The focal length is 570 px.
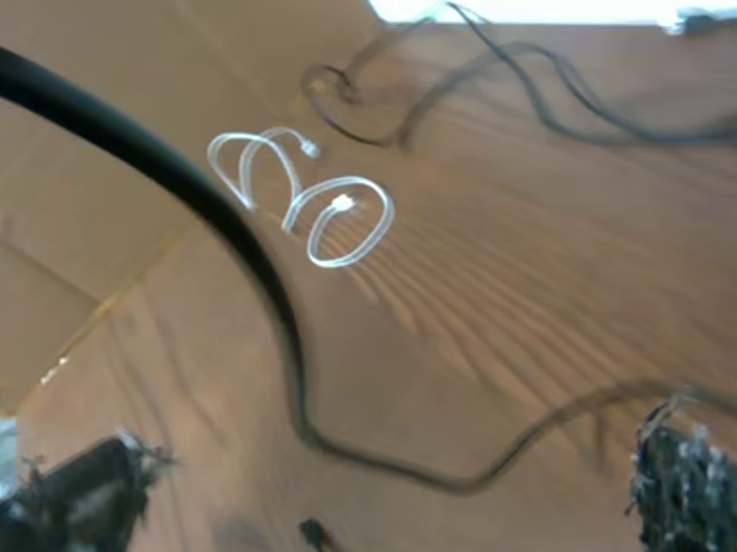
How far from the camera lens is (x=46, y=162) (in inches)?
28.86

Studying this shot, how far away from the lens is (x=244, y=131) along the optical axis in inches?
33.17

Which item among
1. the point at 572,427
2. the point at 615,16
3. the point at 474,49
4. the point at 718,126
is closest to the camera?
the point at 572,427

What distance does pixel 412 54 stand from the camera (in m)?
0.75

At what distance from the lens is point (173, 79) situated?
76.9cm

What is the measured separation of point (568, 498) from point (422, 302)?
19.8cm

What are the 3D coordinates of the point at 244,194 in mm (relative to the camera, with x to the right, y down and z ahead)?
(-173, -114, 795)

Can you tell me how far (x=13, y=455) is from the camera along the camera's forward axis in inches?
33.93

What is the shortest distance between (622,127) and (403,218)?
20.4 cm

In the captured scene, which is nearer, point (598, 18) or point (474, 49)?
point (598, 18)

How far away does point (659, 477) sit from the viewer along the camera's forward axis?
0.267 ft

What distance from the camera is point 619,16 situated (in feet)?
1.73

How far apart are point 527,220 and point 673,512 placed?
0.39 metres

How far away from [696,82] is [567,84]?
11.7cm

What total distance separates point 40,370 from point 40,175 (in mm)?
292

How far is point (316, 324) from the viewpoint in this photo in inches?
20.76

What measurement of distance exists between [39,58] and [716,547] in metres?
0.82

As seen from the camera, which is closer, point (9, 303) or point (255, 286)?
point (255, 286)

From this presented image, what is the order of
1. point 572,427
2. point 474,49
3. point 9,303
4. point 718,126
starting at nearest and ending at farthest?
point 572,427, point 718,126, point 474,49, point 9,303

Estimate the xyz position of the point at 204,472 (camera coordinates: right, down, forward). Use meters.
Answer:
(-0.145, 0.174, 0.497)

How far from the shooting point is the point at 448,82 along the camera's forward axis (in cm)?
64.7

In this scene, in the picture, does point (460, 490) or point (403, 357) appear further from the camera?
point (403, 357)

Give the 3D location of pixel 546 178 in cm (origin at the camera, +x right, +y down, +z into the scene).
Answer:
(14.6, -8.0, 46.4)
